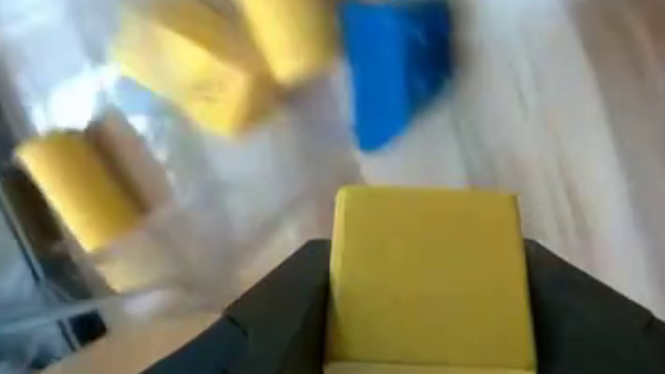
Say the depth of the spot at 546,123.
Answer: 190 mm
distance from camera to the spot at 589,367?
Answer: 70 mm
Determine whether the spot at 6,200 is positioned at a distance of less than 900 mm from the camera. Write 1 for yes and 0 for no.
Answer: 1
In the actual world, the spot at 546,123 is how far from the spot at 589,367?
Answer: 133 mm
Is the spot at 135,313 nearer the camera than the spot at 136,157, or is it the reverse?
Answer: the spot at 136,157
What distance is there between the spot at 6,200 and the spot at 136,157?
Answer: 118 mm
The spot at 69,173 is how far from the camera?
Answer: 306 mm
